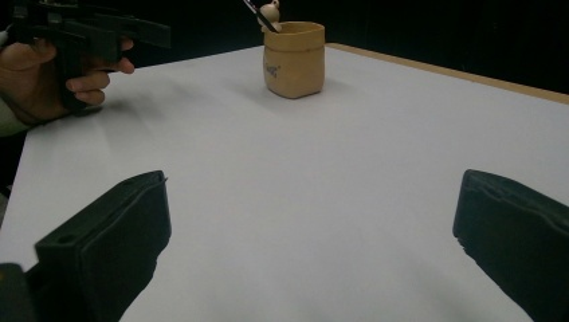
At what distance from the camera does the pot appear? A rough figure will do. Estimated at 34 cm.
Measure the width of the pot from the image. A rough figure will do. That'd be about 7 cm.
